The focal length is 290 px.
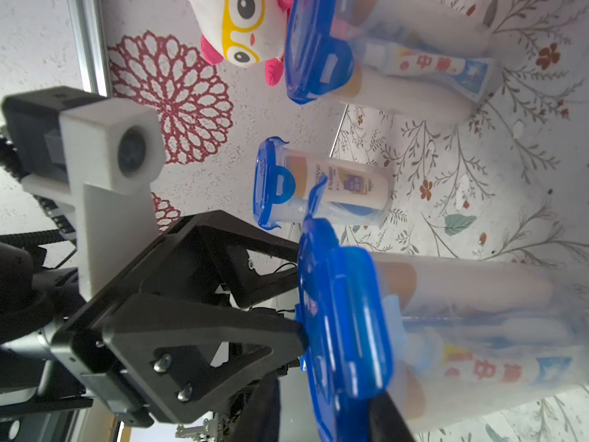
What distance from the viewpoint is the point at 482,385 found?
0.386ft

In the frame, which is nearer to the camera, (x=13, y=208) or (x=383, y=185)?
(x=383, y=185)

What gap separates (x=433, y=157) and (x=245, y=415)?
10.35 inches

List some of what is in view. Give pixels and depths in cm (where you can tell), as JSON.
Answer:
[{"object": "clear plastic cup", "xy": [495, 313]}, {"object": "toothpaste tube", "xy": [509, 367], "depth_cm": 12.0}, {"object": "orange cap", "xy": [401, 282]}, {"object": "blue tabbed lid", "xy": [341, 331], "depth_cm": 8.5}]

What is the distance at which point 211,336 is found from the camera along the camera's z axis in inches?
4.86

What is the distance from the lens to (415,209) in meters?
0.289

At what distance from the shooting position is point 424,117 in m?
0.228

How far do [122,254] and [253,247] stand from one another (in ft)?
0.217

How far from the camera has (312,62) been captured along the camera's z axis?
172 millimetres

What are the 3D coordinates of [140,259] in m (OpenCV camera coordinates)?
(-0.082, 0.019, 0.166)

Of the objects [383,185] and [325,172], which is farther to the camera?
[383,185]

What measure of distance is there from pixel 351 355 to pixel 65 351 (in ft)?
0.355

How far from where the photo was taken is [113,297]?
0.140m

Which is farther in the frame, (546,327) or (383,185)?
(383,185)

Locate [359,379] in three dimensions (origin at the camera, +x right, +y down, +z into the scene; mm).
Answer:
(18, 41, 79)

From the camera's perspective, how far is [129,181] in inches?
5.09

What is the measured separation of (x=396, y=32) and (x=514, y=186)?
0.126 metres

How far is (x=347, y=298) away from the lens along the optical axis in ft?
0.285
